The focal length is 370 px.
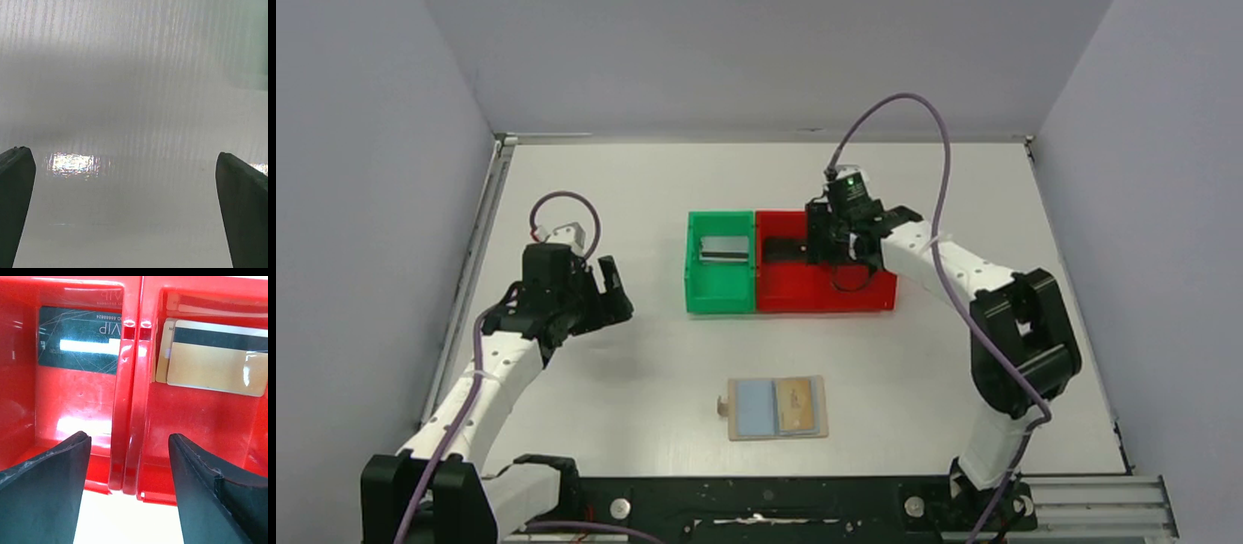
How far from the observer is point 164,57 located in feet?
0.768

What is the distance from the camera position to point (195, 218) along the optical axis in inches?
10.50

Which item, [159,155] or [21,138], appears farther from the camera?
[159,155]

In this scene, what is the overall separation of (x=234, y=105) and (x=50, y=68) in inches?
5.00

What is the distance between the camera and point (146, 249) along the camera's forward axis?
26.2 cm

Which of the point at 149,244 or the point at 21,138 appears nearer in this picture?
the point at 21,138

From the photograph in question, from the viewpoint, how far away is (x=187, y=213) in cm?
26.4

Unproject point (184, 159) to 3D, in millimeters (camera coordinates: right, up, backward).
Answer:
(34, -17, -254)

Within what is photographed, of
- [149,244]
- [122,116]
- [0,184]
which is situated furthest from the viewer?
[149,244]

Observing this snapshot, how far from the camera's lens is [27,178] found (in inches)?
5.63

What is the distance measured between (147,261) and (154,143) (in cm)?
8.6

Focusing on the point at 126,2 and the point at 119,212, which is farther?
the point at 119,212

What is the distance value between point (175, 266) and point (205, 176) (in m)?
0.070

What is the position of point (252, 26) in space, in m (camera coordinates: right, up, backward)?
(0.080, 0.073, -0.245)

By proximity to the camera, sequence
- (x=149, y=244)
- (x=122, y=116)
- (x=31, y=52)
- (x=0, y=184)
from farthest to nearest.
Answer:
(x=149, y=244)
(x=122, y=116)
(x=31, y=52)
(x=0, y=184)

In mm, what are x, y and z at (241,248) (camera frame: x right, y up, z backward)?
(33, -35, -113)

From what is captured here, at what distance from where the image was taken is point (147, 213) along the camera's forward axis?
256mm

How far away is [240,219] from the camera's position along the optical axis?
114 mm

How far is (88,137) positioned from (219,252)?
13.5 cm

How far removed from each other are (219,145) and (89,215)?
101mm

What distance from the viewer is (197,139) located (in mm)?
253

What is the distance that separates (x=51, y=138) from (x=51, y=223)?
0.183 ft

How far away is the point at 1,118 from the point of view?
0.217 metres
